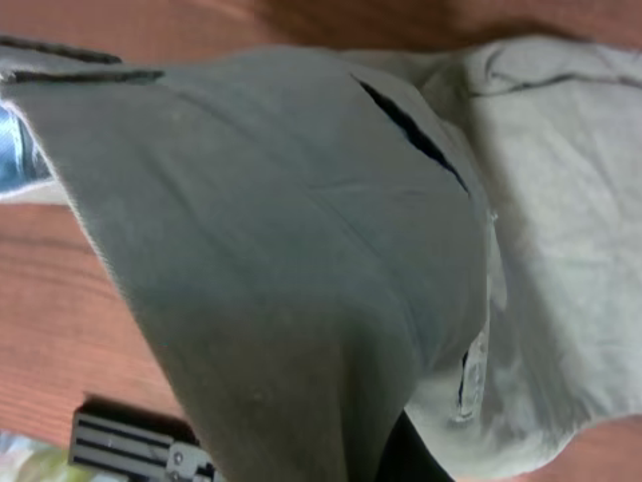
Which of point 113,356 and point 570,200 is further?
point 113,356

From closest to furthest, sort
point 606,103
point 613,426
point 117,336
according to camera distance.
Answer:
point 606,103
point 613,426
point 117,336

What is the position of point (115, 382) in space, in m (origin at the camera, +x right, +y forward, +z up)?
(-0.205, 0.443, -0.141)

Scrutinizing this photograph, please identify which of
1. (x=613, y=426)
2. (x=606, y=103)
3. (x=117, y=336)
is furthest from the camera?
(x=117, y=336)

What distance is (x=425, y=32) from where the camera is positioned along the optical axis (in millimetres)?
351

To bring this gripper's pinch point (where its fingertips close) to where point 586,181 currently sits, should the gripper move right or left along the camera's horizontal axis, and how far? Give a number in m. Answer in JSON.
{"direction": "right", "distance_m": 0.216}

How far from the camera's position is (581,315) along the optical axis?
0.362 metres

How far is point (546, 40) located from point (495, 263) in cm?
18.4

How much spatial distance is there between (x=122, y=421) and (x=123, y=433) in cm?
1.1

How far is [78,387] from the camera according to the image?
17.73 inches

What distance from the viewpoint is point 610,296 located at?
35.6 cm

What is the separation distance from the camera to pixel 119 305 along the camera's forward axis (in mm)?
430

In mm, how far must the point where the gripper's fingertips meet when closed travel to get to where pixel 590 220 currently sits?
343

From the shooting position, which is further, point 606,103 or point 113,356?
point 113,356

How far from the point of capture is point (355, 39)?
361mm

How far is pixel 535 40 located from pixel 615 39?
6.1cm

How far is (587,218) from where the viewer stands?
35.1 cm

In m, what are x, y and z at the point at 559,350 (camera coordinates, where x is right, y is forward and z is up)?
(0.209, 0.368, -0.096)

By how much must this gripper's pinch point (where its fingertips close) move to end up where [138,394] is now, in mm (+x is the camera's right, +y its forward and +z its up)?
(-186, 345, -119)

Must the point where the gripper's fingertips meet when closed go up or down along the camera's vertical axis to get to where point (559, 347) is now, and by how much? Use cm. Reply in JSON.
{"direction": "down", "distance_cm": 5.9}

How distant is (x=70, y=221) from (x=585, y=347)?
487mm

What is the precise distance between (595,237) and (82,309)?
479 mm

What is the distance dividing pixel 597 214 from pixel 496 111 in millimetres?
120

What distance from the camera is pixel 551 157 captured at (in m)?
0.349

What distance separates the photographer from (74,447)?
1.431 feet

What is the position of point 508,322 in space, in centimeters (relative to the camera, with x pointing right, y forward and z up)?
(16.3, 36.7, -7.0)

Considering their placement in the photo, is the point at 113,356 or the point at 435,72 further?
the point at 113,356
